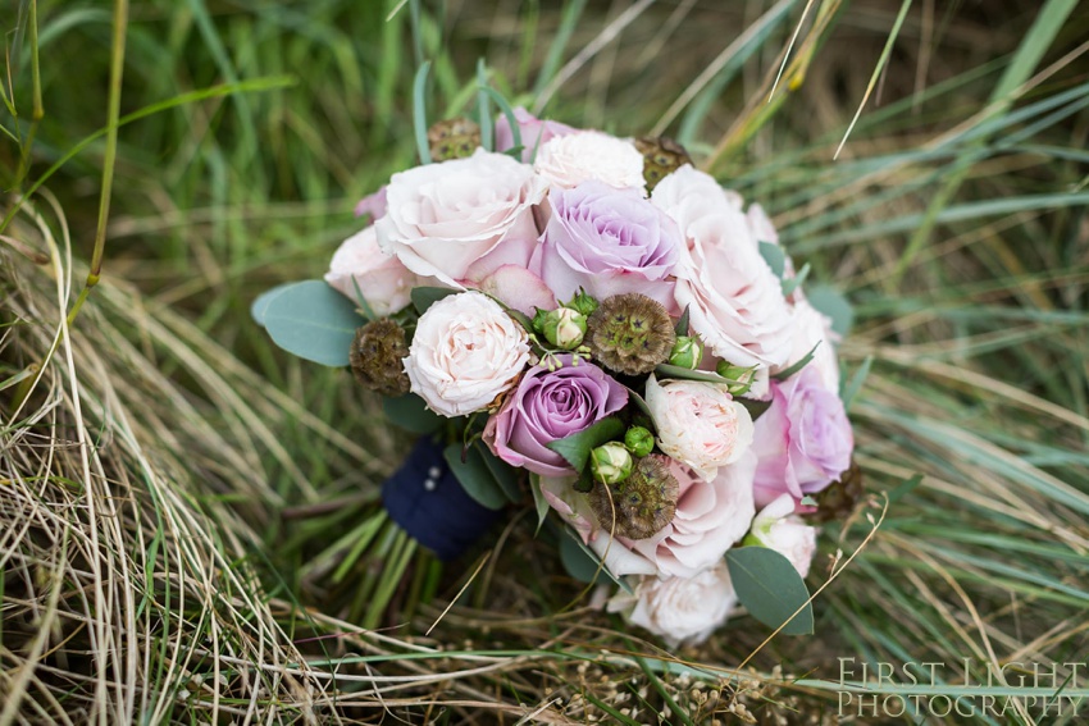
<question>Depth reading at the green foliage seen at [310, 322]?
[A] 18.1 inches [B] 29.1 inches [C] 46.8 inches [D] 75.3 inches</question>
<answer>[A]</answer>
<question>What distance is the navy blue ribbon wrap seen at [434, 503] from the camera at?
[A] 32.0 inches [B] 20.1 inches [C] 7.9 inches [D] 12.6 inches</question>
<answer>[B]</answer>
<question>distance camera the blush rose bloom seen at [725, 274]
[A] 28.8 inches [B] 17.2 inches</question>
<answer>[B]</answer>
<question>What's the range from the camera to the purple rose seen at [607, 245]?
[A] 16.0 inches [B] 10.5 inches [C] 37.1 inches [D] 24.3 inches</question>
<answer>[A]</answer>
